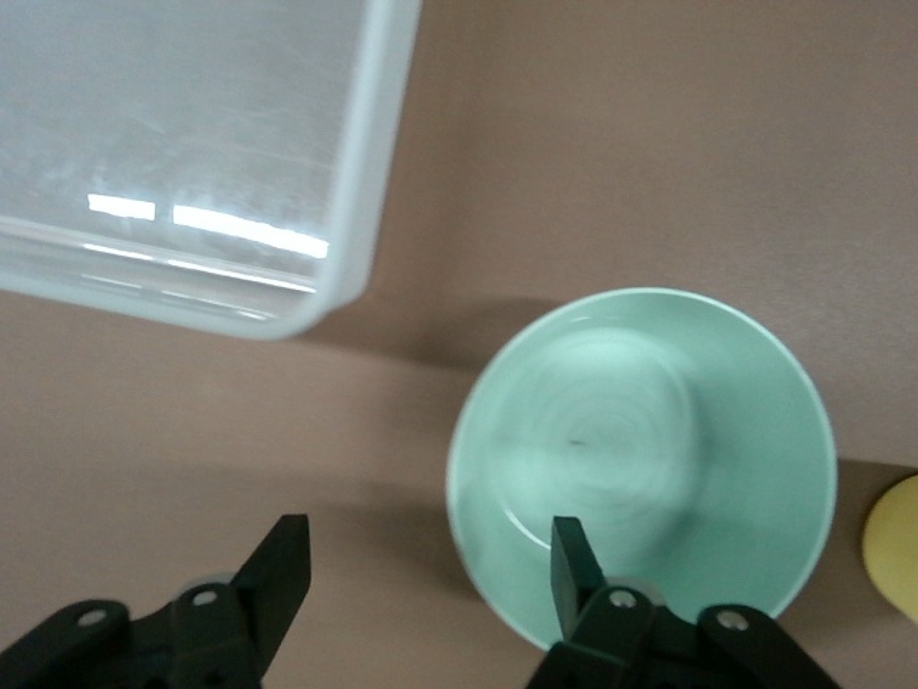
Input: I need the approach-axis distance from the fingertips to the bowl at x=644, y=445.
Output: 5.0cm
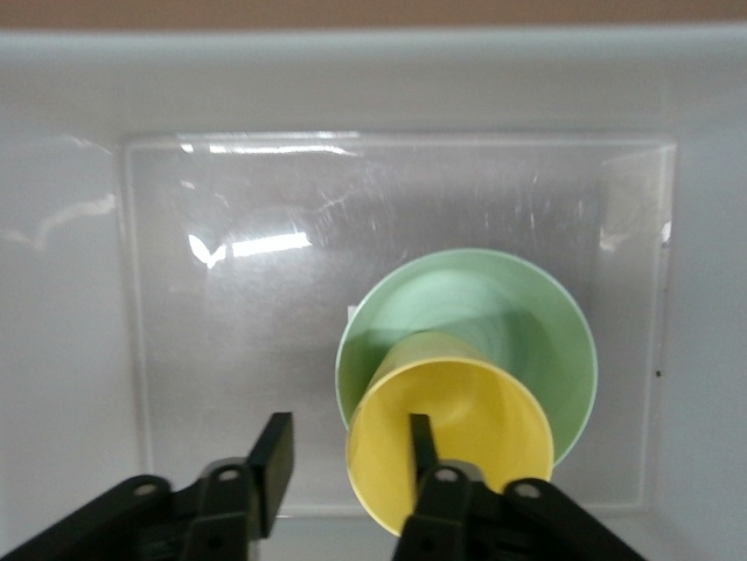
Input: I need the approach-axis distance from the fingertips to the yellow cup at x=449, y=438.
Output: 6.8cm
